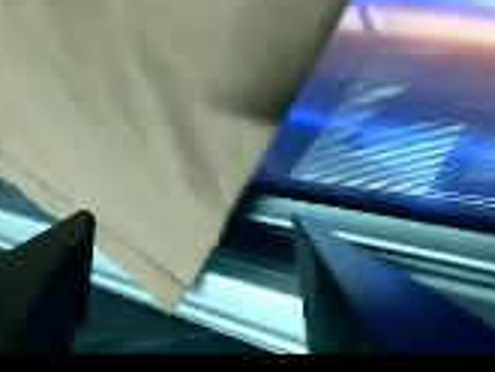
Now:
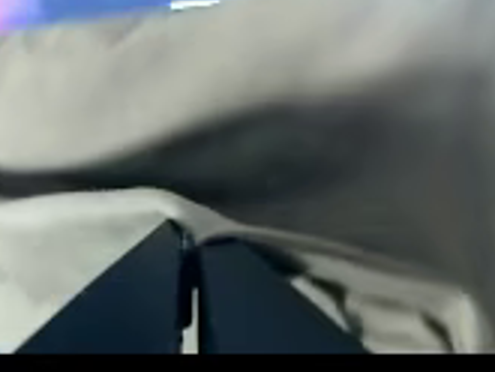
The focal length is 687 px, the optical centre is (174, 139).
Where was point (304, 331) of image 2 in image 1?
on the gripper
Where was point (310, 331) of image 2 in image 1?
on the gripper
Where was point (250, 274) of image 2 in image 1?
on the gripper
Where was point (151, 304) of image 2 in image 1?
on the gripper
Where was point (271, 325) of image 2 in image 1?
on the gripper
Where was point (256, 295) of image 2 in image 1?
on the gripper
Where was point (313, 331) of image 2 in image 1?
on the gripper
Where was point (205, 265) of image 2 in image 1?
on the gripper
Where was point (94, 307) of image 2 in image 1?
on the gripper
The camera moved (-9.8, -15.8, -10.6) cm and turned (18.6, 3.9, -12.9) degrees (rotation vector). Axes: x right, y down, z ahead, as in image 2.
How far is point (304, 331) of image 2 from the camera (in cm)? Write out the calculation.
Same point in image 1: it moves with the camera, so can't triangulate
Depth by eye: about 10.6 cm
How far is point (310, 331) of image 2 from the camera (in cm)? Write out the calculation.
Same point in image 1: it moves with the camera, so can't triangulate
Depth by eye: about 10.6 cm
